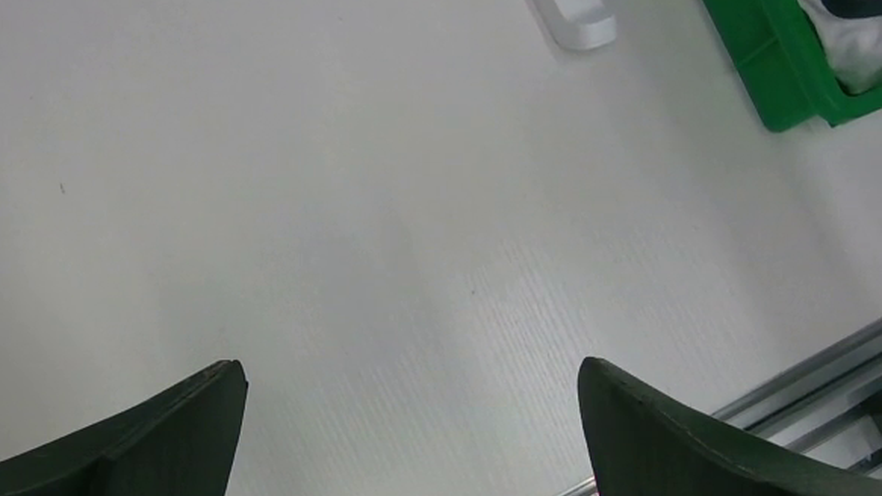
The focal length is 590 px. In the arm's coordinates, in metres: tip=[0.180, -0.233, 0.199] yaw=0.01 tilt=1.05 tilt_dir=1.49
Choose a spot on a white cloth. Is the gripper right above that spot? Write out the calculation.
White cloth: at (854, 41)
Spot straight below the gripper: (363, 390)
Offset right in the image ~ 0.299 m
Offset up in the image ~ 0.213 m
Image right, in the arm's axes = (cos(yaw), sin(yaw)) = (cos(0.01), sin(0.01)) = (1.000, 0.010)
Image up, in the arm's axes = (-sin(yaw), cos(yaw)) = (-0.010, 1.000)
Move = offset right * image right + offset up * image up = 0.299 * (1.000, 0.010) + 0.213 * (-0.010, 1.000) = (0.297, 0.216) m
Target = tip + move = (0.180, -0.233) + (0.297, 0.216) = (0.477, -0.017) m
Distance to move = sqrt(0.297**2 + 0.216**2) = 0.367 m
Lined up (within 0.02 m)? 0.367 >= 0.02, so no
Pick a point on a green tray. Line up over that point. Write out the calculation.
Green tray: at (763, 24)
Spot straight below the gripper: (363, 390)
Offset right in the image ~ 0.234 m
Offset up in the image ~ 0.216 m
Image right, in the arm's axes = (cos(yaw), sin(yaw)) = (cos(0.01), sin(0.01)) = (1.000, 0.010)
Image up, in the arm's axes = (-sin(yaw), cos(yaw)) = (-0.010, 1.000)
Move = offset right * image right + offset up * image up = 0.234 * (1.000, 0.010) + 0.216 * (-0.010, 1.000) = (0.232, 0.218) m
Target = tip + move = (0.180, -0.233) + (0.232, 0.218) = (0.412, -0.015) m
Distance to move = sqrt(0.232**2 + 0.218**2) = 0.318 m
Lined up already (within 0.02 m)? 0.318 >= 0.02, so no
